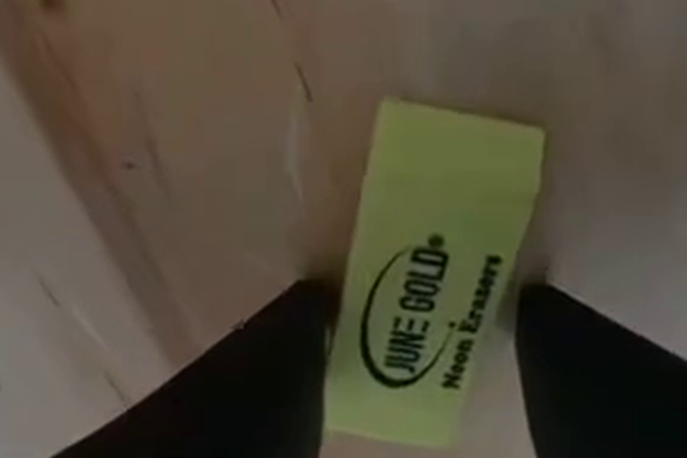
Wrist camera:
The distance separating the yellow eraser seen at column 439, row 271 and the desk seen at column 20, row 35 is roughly 58 mm.
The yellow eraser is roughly 21 mm across.
